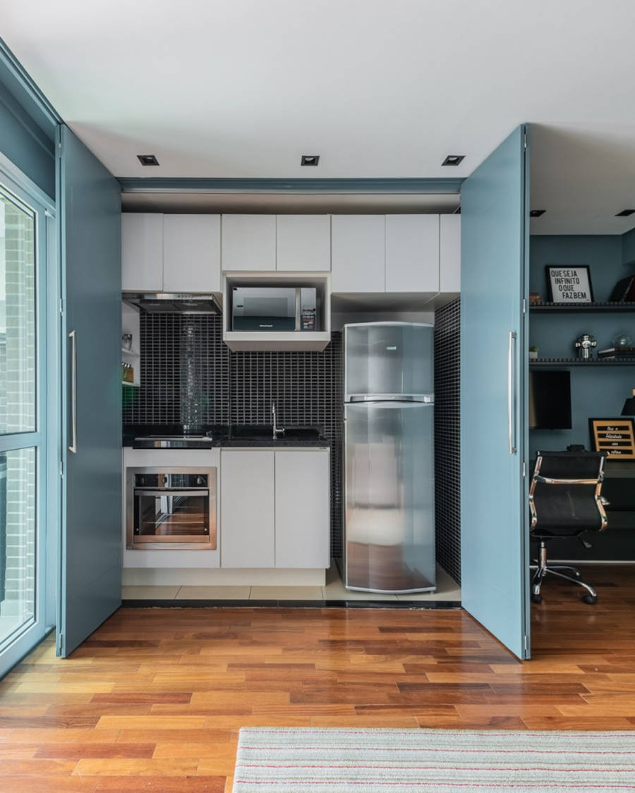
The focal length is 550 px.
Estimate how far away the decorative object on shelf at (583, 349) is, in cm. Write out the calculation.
Endpoints: (585, 333), (585, 360)
True size ~ 21.7 cm
Apparent size = 360 - 333 = 27 px
Depth = focal length * true size / apparent size = 550 * 21.7 / 27 = 442.0 cm
